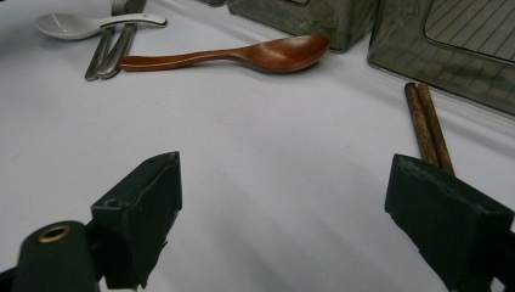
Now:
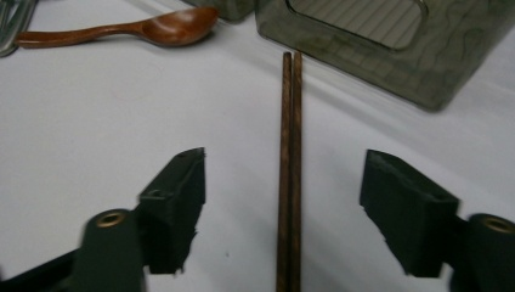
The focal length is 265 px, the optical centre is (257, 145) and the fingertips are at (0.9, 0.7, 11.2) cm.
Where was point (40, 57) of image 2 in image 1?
[141, 80]
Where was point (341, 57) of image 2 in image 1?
[480, 89]
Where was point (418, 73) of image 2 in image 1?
out of view
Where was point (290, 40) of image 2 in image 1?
[410, 70]
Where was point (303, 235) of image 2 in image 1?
out of view
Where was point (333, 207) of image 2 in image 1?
out of view
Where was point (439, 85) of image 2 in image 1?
out of view
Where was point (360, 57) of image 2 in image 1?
[504, 90]
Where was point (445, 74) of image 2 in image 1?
out of view
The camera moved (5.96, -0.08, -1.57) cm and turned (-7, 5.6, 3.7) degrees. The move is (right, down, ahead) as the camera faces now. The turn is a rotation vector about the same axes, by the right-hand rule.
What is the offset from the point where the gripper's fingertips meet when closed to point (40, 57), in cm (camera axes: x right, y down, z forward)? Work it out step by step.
Match in image 1: (141, 80)
Lens distortion: small
With the camera's turn undone = (141, 80) rotated by (7, -5.6, -3.7) degrees = (98, 49)
Shift in x = 98 - 40 = 58 px
Pixels from centre = 98 - 257 = -159 px
Depth = (focal length * move right - pixels from centre * move ahead) / shift = (265 * 5.96 - (-159) * (-1.57)) / 58 = (1579.4 - 249.63) / 58 = 1329.77 / 58 = 22.9 cm
Right of the camera ~ -18.9 cm
Down from the camera ~ -7.7 cm
Offset = (right, down, depth) - fingertips = (-18.9, -7.7, 22.9) - (0.9, 0.7, 11.2) = (-19.8, -8.4, 11.7) cm
Would the fingertips close on that exact spot? no
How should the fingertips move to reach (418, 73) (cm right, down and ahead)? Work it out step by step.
Match in image 1: out of view, so can't triangulate
Estimated depth ~ 14.9 cm
Right of the camera ~ 9.2 cm
Down from the camera ~ -4.1 cm
Offset = (right, down, depth) - fingertips = (9.2, -4.1, 14.9) - (0.9, 0.7, 11.2) = (8.3, -4.8, 3.7) cm
Would the fingertips close on that exact spot? no
